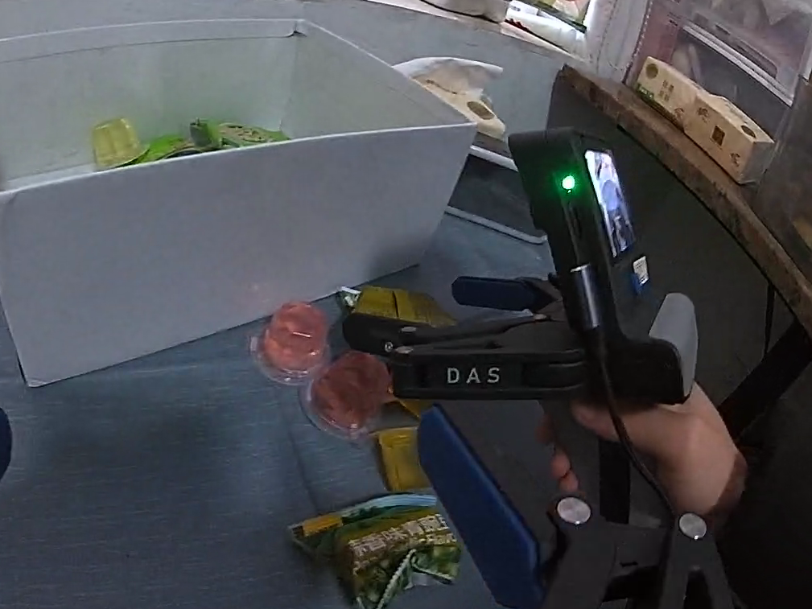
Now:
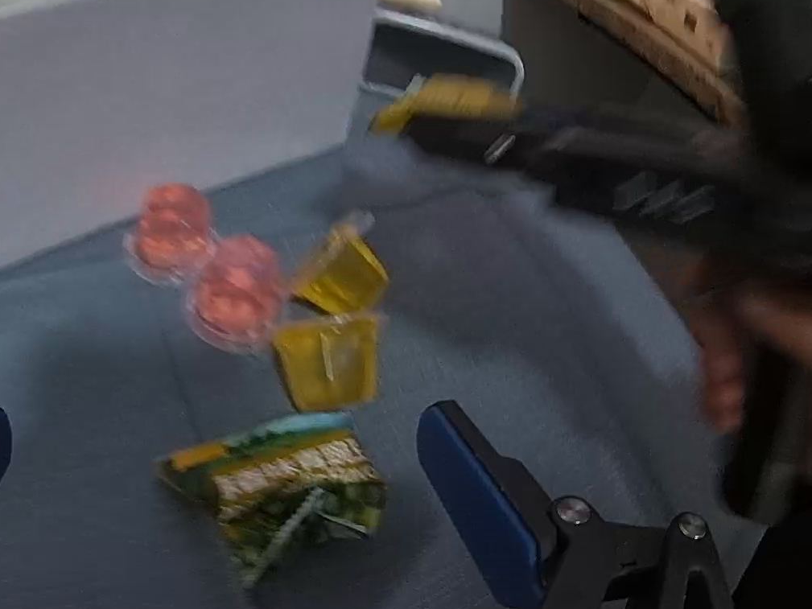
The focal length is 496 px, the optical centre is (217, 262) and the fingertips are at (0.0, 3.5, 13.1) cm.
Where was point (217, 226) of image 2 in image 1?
[329, 338]
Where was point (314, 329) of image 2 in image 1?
[408, 428]
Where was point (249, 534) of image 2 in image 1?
[370, 581]
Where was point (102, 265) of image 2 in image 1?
[232, 363]
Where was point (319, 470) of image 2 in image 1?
[420, 535]
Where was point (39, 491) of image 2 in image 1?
[186, 549]
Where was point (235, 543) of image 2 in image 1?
[362, 588]
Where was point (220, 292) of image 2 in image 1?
[332, 394]
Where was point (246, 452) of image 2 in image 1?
[362, 522]
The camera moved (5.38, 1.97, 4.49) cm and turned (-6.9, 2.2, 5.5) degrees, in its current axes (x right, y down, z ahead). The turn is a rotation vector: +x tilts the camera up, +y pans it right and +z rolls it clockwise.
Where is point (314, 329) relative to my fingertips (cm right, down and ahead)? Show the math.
Same point in image 1: (408, 428)
Lens distortion: too large to triangulate
Estimated depth ≈ 17.8 cm
Right of the camera = (x - centre x) × depth / focal length = (314 - 217) × 17.8 / 496 = 3.5 cm
Down from the camera = (y - centre y) × depth / focal length = (329 - 262) × 17.8 / 496 = 2.4 cm
Offset = (right, down, depth) - fingertips = (3.5, 2.4, 17.8) - (0.0, 3.5, 13.1) = (3.5, -1.1, 4.7) cm
Would the fingertips close on that exact spot? no
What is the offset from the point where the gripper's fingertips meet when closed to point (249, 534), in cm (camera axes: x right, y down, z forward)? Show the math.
Same point in image 1: (370, 581)
Lens distortion: too large to triangulate
Estimated depth ≈ 12.6 cm
Right of the camera ≈ 0.9 cm
Down from the camera ≈ 7.8 cm
Offset = (right, down, depth) - fingertips = (0.9, 7.8, 12.6) - (0.0, 3.5, 13.1) = (0.9, 4.3, -0.5) cm
Would the fingertips close on that exact spot? no
